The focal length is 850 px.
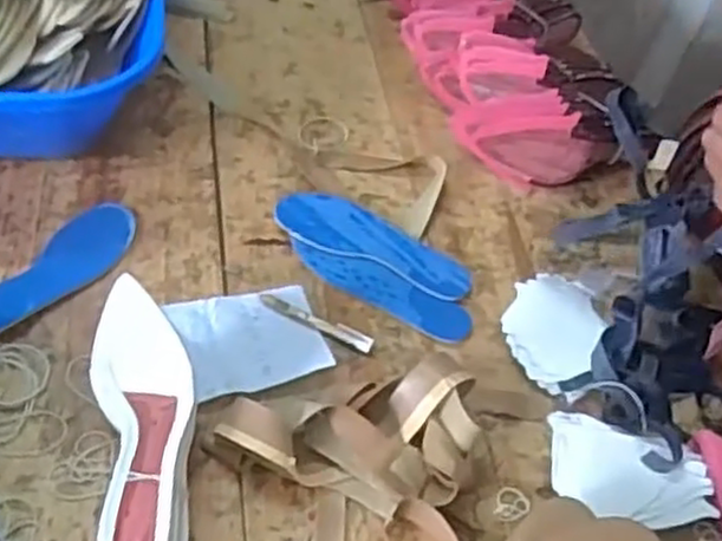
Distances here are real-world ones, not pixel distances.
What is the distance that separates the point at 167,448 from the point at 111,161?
0.45 m

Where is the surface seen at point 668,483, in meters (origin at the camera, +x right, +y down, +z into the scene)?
(0.295, 0.204, 0.837)

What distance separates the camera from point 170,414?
0.75 meters

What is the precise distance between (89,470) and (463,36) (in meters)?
0.71

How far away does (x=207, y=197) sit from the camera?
3.355ft

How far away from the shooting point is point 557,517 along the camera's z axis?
0.72 meters

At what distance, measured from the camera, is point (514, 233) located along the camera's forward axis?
1.07m

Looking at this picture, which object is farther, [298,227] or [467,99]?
[467,99]

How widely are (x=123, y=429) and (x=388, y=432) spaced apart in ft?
0.84

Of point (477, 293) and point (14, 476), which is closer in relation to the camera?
point (14, 476)

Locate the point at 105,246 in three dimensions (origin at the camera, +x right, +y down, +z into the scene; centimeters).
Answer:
(-28.6, -2.7, 93.8)

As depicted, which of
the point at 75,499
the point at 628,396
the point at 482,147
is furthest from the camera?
the point at 482,147

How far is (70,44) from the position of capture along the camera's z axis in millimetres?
942

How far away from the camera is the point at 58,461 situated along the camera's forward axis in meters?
0.78

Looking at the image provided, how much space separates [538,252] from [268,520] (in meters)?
0.48

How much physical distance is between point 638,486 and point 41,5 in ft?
2.73

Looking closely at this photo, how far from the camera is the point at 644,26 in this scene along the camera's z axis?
2.10 metres

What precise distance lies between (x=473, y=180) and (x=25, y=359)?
59.6cm

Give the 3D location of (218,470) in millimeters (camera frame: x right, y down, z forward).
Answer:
(-134, 187, 797)

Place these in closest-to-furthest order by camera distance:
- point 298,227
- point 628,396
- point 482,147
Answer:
point 628,396 → point 298,227 → point 482,147

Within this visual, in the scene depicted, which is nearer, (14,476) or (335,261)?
(14,476)

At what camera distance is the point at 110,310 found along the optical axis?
2.448 feet

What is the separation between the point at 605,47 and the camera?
2.15 m
